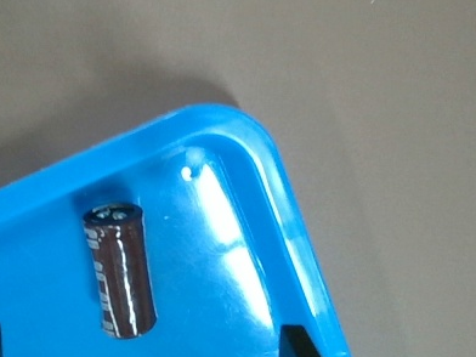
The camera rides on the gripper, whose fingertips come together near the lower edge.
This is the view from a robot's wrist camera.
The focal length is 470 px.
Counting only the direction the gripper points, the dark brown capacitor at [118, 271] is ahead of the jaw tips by 0.06 metres.
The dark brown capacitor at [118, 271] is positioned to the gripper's left.
